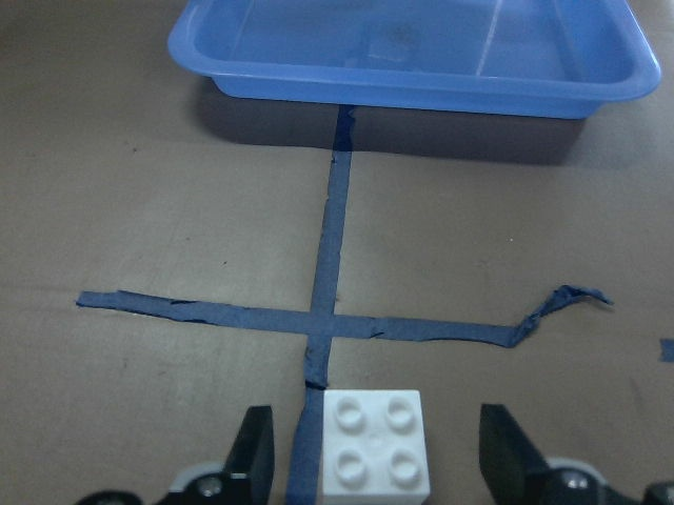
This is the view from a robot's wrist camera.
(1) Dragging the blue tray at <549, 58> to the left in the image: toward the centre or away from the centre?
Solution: toward the centre
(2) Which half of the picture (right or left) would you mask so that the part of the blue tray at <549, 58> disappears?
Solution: right
